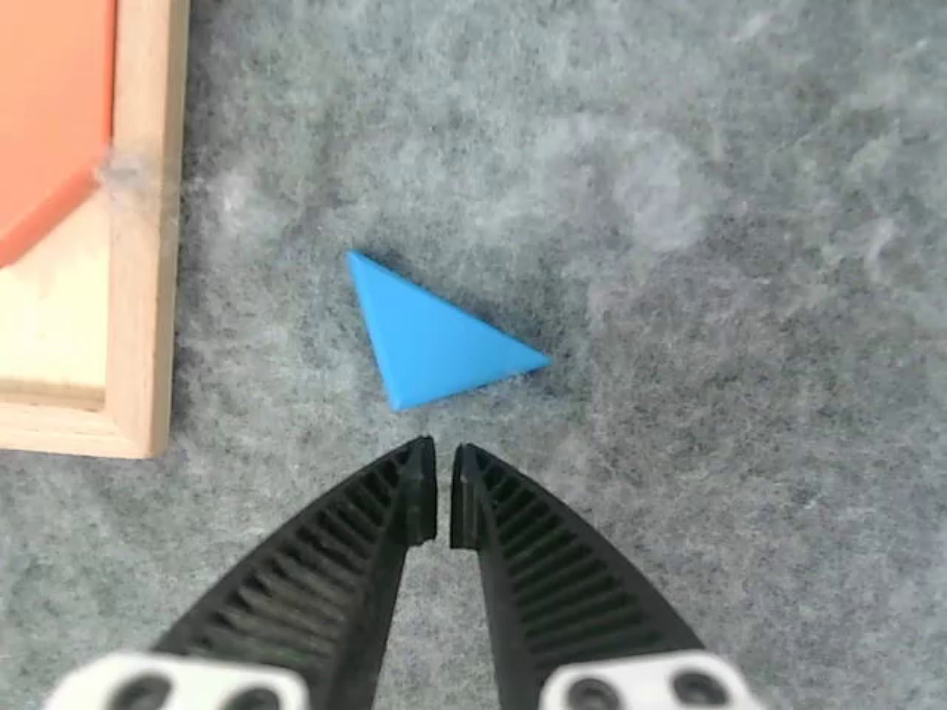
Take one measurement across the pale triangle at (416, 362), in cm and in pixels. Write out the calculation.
Physical size ≈ 2.4 cm
Edges: (392, 408), (449, 304)
Size in pixels = √((449 - 392)² + (408 - 304)²) = 119 px
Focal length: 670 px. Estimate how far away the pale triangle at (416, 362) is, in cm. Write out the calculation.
Depth = focal length · physical size / size in pixels = 670 · 2.4 / 119 = 13.5 cm
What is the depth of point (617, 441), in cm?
15.0
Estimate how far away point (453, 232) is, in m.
0.14
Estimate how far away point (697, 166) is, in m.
0.14
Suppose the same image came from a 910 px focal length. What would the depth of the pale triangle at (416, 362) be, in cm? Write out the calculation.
Depth = focal length · physical size / size in pixels = 910 · 2.4 / 119 = 18.4 cm
